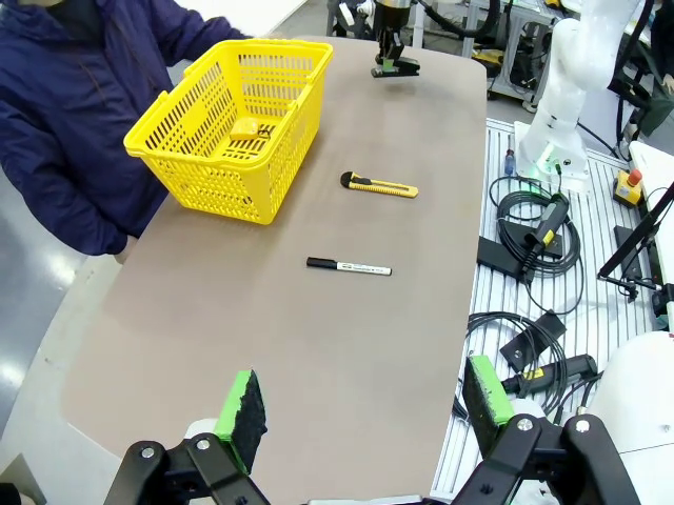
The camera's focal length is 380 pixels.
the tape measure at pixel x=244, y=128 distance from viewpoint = 76 cm
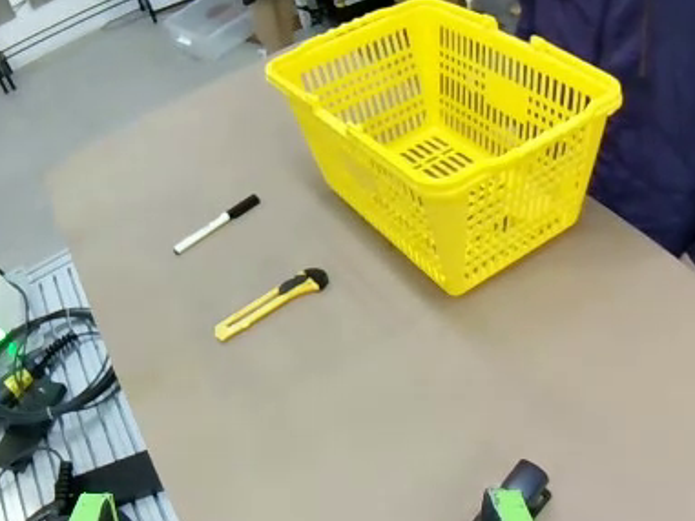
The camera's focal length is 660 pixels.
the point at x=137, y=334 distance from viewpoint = 82 cm
